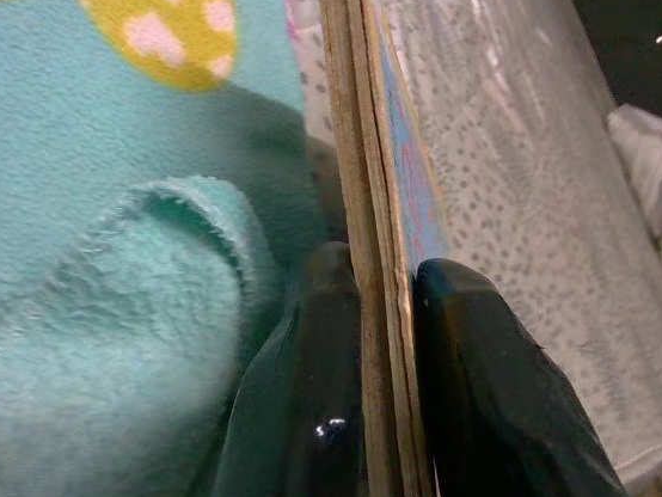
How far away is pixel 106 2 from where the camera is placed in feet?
0.467

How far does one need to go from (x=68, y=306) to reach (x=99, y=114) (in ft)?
0.188

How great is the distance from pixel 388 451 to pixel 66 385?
0.055 m

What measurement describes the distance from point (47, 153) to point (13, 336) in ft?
0.144

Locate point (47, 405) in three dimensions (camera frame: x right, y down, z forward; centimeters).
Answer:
(-4.6, 2.5, 8.1)

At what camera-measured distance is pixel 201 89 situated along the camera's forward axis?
157 millimetres

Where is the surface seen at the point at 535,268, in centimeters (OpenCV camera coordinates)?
(14.9, 1.4, 34.4)

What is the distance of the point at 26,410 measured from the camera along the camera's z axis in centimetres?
8.0

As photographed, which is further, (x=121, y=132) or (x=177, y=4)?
(x=177, y=4)

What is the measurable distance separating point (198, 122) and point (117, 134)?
1.18 inches

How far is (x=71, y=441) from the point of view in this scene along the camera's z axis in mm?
81

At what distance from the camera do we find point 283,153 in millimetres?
177

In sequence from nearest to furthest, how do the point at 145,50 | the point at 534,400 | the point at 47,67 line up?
the point at 534,400 < the point at 47,67 < the point at 145,50

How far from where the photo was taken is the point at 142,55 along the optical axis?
0.145 meters

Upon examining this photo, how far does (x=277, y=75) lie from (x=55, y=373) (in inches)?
5.60

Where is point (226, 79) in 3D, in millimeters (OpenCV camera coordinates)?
(-36, -58, 168)

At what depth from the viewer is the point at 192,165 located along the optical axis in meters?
0.141

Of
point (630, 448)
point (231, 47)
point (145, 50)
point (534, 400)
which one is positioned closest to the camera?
point (534, 400)

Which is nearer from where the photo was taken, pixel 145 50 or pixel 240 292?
pixel 240 292

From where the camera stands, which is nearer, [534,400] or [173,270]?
[534,400]

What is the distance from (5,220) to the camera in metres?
0.095

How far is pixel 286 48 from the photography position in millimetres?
204

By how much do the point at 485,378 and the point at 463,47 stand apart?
1.364 feet
